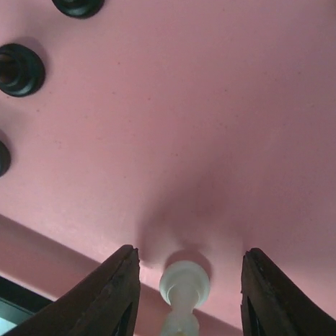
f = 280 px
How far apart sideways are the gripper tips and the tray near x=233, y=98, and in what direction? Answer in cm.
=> right by 1.2
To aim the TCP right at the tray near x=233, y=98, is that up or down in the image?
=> up
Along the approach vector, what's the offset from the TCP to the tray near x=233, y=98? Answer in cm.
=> 1.6
